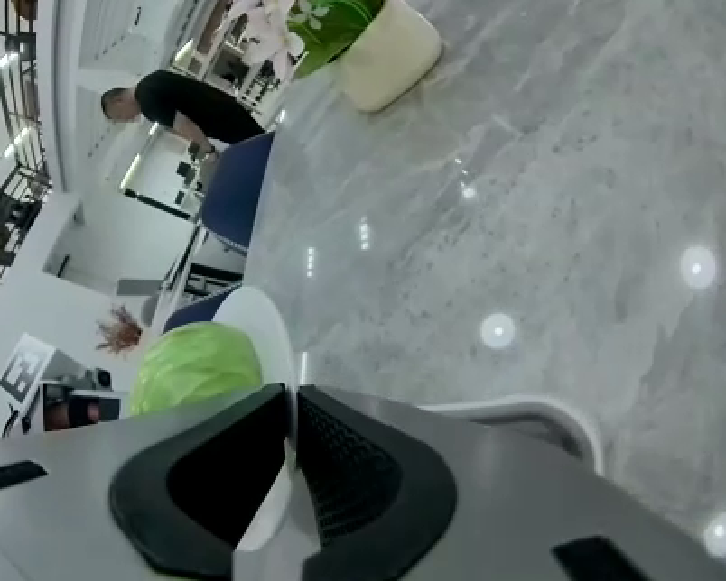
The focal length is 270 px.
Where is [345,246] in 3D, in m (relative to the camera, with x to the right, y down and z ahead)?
(-0.016, -0.042, 0.263)

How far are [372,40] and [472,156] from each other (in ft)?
0.492

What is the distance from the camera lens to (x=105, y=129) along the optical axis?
241.2 centimetres

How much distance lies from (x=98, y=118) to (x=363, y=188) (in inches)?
171.49

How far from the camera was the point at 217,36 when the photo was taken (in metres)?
1.403

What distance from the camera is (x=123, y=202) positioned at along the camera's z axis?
3442mm

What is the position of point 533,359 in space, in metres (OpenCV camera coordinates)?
(0.086, 0.035, 0.133)

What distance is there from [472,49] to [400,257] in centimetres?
20.9

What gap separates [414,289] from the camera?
0.196 m

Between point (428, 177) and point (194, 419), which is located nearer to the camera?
point (194, 419)

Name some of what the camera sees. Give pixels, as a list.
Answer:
- cabbage (194, 365)
- plate (262, 331)

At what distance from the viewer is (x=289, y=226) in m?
0.363

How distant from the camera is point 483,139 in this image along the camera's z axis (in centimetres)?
18.1

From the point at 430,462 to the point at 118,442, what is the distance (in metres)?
0.081

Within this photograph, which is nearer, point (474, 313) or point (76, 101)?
point (474, 313)

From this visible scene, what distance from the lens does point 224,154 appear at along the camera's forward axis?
1.985 ft

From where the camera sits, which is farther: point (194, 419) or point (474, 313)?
point (474, 313)

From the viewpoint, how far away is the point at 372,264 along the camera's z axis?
230mm
